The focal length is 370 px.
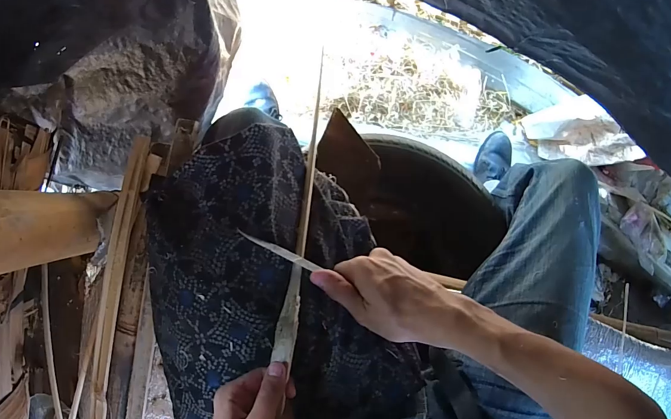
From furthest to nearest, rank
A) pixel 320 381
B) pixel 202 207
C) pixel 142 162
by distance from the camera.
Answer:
pixel 142 162 → pixel 202 207 → pixel 320 381

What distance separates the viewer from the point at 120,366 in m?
0.408

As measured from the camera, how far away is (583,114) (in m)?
0.854

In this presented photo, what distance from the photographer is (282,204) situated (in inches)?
14.11

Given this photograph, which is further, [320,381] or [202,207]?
[202,207]

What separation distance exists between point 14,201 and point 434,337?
38.2 cm

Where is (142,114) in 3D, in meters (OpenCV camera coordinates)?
(-0.342, -0.183, 0.587)

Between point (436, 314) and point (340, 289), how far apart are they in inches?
3.42

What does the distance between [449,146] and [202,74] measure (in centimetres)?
73.4

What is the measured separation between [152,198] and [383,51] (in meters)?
0.873

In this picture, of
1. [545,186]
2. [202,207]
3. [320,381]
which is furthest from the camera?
[545,186]

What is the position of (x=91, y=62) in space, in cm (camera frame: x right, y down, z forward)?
(-40.0, -27.0, 49.1)

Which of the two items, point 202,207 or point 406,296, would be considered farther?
point 202,207

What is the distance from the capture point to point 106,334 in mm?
403

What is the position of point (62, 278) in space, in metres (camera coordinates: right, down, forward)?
(-0.424, 0.101, 0.449)

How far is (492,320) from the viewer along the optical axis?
286mm

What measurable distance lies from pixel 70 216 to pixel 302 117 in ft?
2.371

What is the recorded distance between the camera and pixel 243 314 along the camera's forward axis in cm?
30.9

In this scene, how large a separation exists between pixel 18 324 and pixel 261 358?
353 millimetres

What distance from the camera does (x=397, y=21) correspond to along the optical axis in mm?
1000

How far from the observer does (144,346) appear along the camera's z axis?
0.415 m

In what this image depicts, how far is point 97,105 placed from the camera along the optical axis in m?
0.560
